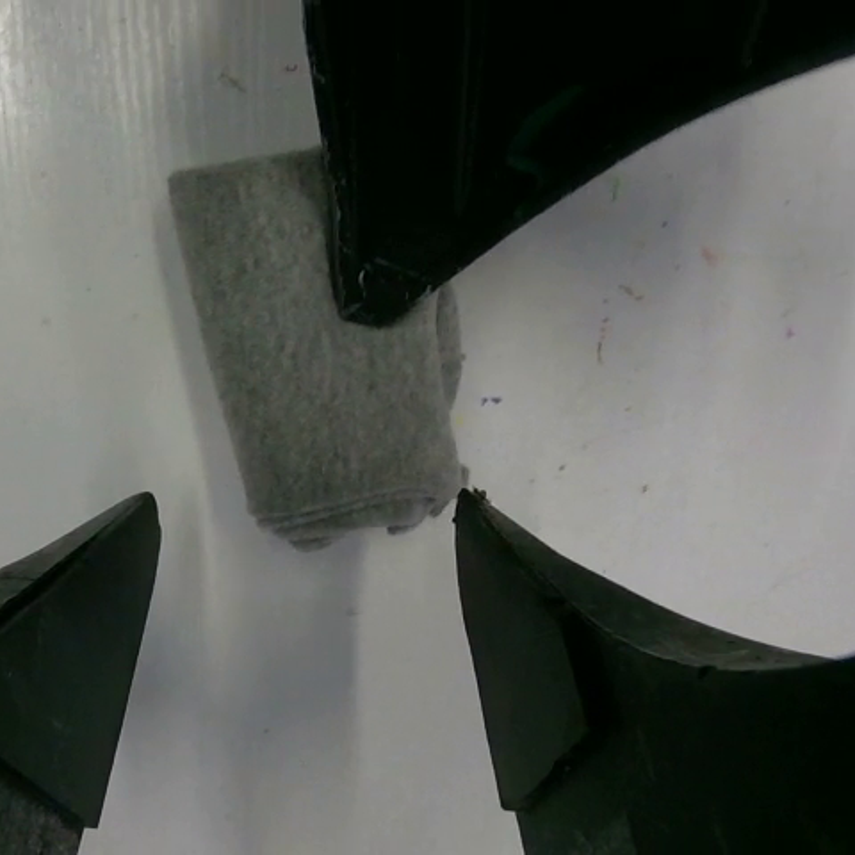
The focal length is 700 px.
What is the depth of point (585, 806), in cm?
7.6
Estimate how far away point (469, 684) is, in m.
0.225
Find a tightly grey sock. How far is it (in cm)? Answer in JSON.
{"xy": [335, 405], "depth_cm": 15.2}
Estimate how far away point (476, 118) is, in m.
0.114
